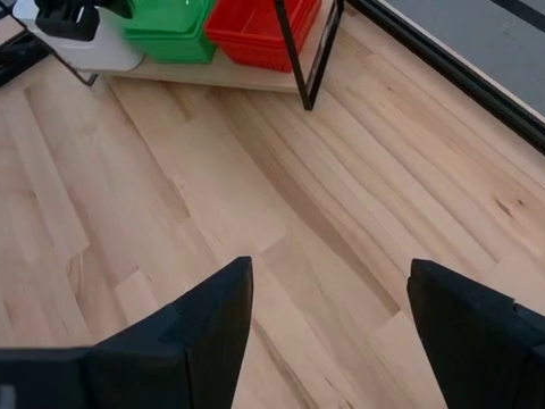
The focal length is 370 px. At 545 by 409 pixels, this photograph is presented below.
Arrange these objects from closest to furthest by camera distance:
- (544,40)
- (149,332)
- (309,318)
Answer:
(149,332)
(309,318)
(544,40)

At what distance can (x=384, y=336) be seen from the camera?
379 mm

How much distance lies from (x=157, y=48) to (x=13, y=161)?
12.59 inches

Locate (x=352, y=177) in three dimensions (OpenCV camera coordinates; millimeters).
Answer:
(102, -34, 460)

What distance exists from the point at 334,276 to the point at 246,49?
0.308 metres

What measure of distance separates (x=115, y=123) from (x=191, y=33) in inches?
8.32

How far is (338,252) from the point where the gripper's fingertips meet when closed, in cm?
32.7

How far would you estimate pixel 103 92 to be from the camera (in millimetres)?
639

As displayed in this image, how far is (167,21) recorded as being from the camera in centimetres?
48.3

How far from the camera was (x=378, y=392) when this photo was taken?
360mm

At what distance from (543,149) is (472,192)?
9.9 centimetres

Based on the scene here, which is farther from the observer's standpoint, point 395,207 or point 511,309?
point 395,207

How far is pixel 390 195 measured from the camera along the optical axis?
17.24 inches

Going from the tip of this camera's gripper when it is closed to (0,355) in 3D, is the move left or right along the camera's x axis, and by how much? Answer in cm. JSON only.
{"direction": "left", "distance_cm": 4.4}

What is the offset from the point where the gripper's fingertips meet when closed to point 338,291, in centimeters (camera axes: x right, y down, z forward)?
(5.6, 7.9, 30.2)

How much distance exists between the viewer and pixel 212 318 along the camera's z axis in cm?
6.9

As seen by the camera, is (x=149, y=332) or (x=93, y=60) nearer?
(x=149, y=332)

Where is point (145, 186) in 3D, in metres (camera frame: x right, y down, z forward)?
(-0.179, -0.025, 0.538)

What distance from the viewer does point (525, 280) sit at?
0.363 m

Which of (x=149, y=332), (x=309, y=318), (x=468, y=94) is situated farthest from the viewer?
(x=468, y=94)

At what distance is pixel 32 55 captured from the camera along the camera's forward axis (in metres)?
0.706

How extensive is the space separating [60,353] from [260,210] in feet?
1.443

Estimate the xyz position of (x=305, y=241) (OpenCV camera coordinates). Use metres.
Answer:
(0.041, 0.045, 0.443)

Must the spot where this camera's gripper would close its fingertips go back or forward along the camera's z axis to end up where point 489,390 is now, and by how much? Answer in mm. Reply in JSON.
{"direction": "back", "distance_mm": 42}

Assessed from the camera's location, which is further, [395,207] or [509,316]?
[395,207]

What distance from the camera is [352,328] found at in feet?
1.280

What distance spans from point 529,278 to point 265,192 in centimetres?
31.8
